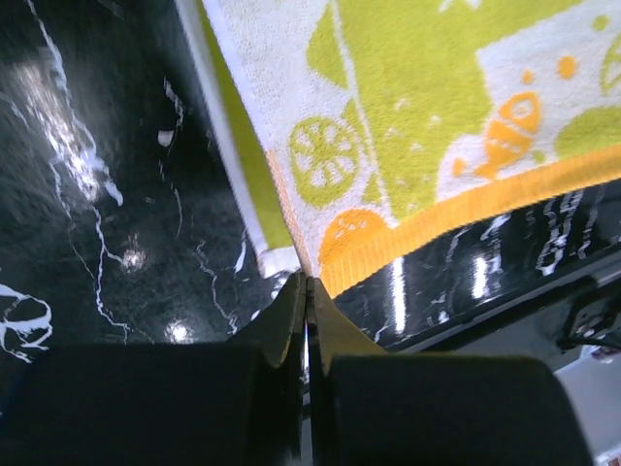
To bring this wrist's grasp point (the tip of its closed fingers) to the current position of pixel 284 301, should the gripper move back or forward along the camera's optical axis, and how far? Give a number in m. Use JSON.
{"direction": "back", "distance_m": 0.038}

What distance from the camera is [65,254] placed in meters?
0.17

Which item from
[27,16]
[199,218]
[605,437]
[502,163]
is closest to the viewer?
[27,16]

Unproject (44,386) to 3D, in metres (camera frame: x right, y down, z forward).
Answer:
(-0.023, 0.013, 0.032)

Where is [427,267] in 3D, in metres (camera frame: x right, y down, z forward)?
(0.079, 0.021, 0.259)

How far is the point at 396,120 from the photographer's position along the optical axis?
0.18 m

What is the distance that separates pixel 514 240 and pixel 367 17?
0.662 ft

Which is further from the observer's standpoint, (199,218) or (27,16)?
(199,218)

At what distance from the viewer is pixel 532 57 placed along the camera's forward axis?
0.19 m

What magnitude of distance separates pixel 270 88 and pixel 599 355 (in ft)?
1.65

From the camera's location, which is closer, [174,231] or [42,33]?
[42,33]

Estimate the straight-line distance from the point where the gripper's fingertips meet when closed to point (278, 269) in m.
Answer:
0.07

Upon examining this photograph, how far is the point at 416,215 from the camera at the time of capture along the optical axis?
0.659 feet

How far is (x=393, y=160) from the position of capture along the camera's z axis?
0.18 meters

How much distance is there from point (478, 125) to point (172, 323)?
0.20 metres

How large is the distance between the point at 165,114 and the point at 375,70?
3.59 inches

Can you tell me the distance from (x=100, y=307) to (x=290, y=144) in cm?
12.5

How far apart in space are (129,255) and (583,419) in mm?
645

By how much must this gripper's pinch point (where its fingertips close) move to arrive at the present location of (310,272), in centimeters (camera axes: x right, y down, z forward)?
(0.1, -0.5, 0.5)

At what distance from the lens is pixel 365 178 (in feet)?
0.59

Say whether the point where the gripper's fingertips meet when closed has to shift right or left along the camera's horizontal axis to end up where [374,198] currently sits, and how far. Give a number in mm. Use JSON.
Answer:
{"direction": "right", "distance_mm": 32}

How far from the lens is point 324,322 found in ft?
0.31

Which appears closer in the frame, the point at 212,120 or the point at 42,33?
the point at 42,33

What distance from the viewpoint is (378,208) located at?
18.7cm

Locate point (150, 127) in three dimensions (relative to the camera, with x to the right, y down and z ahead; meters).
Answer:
(-0.066, -0.045, 0.155)

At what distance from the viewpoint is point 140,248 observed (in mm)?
179

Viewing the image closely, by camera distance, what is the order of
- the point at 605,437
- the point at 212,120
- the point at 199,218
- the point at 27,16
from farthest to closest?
the point at 605,437 → the point at 199,218 → the point at 212,120 → the point at 27,16
